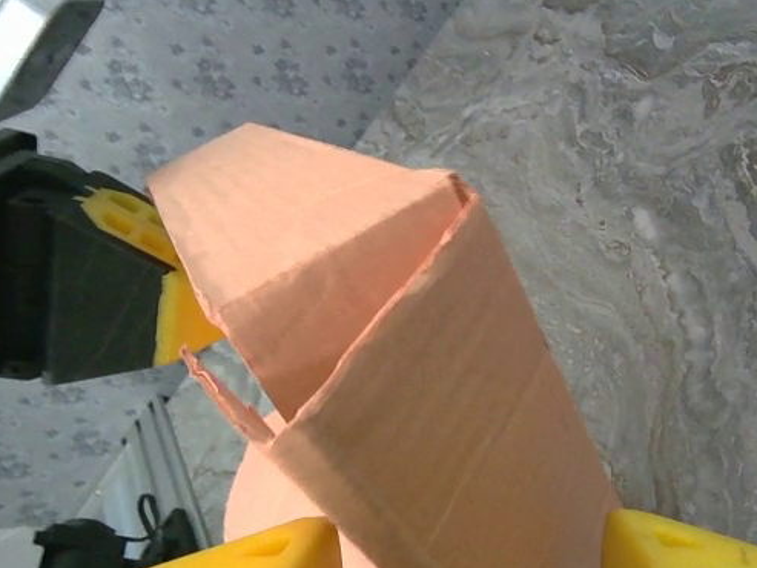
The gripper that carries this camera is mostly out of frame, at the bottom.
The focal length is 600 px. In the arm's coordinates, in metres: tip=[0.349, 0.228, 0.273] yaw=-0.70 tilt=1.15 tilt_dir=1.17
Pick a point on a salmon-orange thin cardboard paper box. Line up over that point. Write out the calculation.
Salmon-orange thin cardboard paper box: pixel (357, 277)
Spot straight below the gripper: (472, 543)
Gap right in the picture ~ 0.009 m (as if seen from straight overhead; perspective puts the point's pixel left of the landing spot)
Gap up in the picture ~ 0.023 m
Picture right, in the arm's axes = (cos(yaw), sin(yaw)) = (cos(-0.70), sin(-0.70)) = (0.765, -0.644)
Picture up, in the arm's axes = (-sin(yaw), cos(yaw)) = (0.644, 0.765)
Move = gap right * picture right + gap up * picture up = 0.009 * (0.765, -0.644) + 0.023 * (0.644, 0.765) = (0.022, 0.012) m
Target = tip + move = (0.349, 0.228) + (0.022, 0.012) = (0.371, 0.240) m
Length of the move = sqrt(0.022**2 + 0.012**2) = 0.025 m
Lined up before moving (within 0.02 m)? 0.025 >= 0.02, so no
